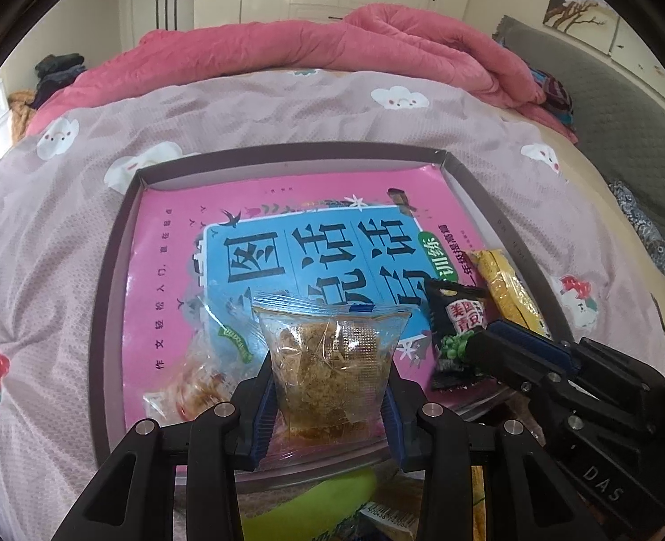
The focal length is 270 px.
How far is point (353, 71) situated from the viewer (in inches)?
21.09

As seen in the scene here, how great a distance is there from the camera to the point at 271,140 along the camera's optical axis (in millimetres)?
262

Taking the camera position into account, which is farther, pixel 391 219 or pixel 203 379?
pixel 391 219

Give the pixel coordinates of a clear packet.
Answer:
(194, 377)

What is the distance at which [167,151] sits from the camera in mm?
232

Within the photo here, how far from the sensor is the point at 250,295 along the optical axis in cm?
16.1

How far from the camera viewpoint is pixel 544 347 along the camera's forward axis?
0.10 m

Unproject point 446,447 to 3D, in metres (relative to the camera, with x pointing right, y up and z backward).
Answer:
(0.031, -0.046, -0.058)

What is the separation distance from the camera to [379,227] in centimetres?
20.9

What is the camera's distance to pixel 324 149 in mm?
225

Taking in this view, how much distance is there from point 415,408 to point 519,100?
1216mm

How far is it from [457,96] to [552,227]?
0.926 feet

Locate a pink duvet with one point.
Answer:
(337, 47)

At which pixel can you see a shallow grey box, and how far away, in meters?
(114, 258), 0.137 meters

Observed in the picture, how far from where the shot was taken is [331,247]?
7.48 inches

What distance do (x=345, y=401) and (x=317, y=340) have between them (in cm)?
2.4

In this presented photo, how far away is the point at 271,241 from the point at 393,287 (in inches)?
3.50

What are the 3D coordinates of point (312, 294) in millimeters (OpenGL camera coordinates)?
(-12, -15, -167)

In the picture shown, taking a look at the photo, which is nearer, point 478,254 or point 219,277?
point 219,277

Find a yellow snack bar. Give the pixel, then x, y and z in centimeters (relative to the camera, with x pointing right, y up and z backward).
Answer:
(507, 288), at (11.9, -1.1, -16.1)
